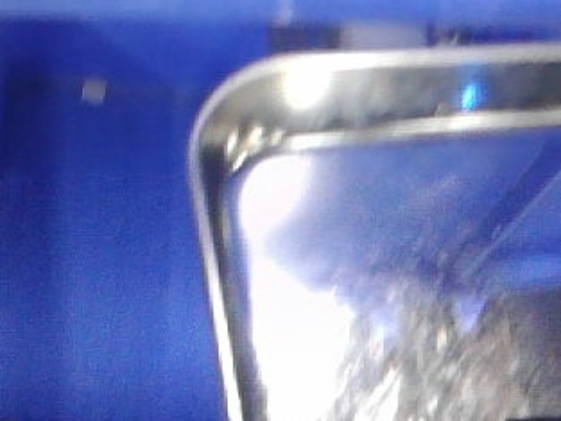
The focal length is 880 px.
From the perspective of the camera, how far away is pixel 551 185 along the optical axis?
0.867 ft

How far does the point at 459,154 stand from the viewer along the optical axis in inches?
9.92

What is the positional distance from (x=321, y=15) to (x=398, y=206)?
62 millimetres

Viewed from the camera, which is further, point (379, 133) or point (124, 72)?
point (124, 72)

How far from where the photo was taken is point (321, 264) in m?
0.253

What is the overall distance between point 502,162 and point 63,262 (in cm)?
53.4

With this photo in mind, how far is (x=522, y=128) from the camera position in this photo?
0.814 feet

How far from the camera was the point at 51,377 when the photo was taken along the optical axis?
26.91 inches

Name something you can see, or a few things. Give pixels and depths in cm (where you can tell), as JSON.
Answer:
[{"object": "tray", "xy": [508, 364]}, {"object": "blue bin", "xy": [74, 330], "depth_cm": 70.3}]

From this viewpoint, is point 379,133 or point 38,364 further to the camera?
point 38,364

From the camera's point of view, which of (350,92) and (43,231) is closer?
(350,92)

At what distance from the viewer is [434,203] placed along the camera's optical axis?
266mm

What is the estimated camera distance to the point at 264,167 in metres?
0.230

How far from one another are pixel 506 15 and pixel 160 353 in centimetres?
51.3

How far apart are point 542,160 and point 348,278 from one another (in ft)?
0.213

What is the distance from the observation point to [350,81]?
22.1 cm

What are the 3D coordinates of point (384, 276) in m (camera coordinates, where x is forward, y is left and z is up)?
(0.265, -0.031, -0.020)

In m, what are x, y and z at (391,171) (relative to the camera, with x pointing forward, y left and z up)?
(0.250, -0.031, 0.011)
